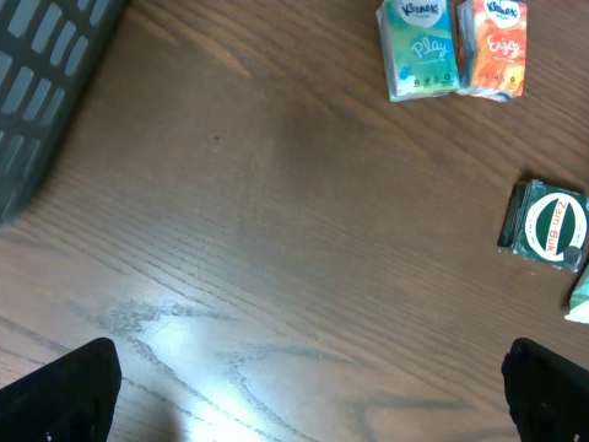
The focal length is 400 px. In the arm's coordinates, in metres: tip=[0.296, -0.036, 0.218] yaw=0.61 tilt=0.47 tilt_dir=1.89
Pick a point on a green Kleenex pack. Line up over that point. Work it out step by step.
Green Kleenex pack: pixel (416, 23)
Where the gripper would land: (265, 260)
Gap right in the picture ≈ 0.110 m
Gap up in the picture ≈ 0.182 m
Picture right, in the arm's axes = (cos(yaw), sin(yaw)) = (cos(0.61), sin(0.61)) = (0.820, 0.573)
Picture up, in the arm's axes = (-sin(yaw), cos(yaw)) = (-0.573, 0.820)
Move = gap right × picture right + gap up × picture up = 0.110 × (0.820, 0.573) + 0.182 × (-0.573, 0.820) = (-0.014, 0.212) m
Target = tip + move = (0.296, -0.036) + (-0.014, 0.212) = (0.282, 0.176) m
Distance to move = √((-0.014)² + 0.212²) = 0.212 m
Lined up before moving (within 0.02 m)? 0.212 ≥ 0.02, so no
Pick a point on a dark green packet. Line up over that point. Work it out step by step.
Dark green packet: pixel (546, 226)
Where the gripper would land: (265, 260)
Gap right in the picture ≈ 0.227 m
Gap up in the picture ≈ 0.029 m
Picture right, in the arm's axes = (cos(yaw), sin(yaw)) = (cos(0.61), sin(0.61)) = (0.820, 0.573)
Picture up, in the arm's axes = (-sin(yaw), cos(yaw)) = (-0.573, 0.820)
Move = gap right × picture right + gap up × picture up = 0.227 × (0.820, 0.573) + 0.029 × (-0.573, 0.820) = (0.170, 0.154) m
Target = tip + move = (0.296, -0.036) + (0.170, 0.154) = (0.466, 0.118) m
Distance to move = √(0.170² + 0.154²) = 0.229 m
Lined up before moving (within 0.02 m)? 0.229 ≥ 0.02, so no
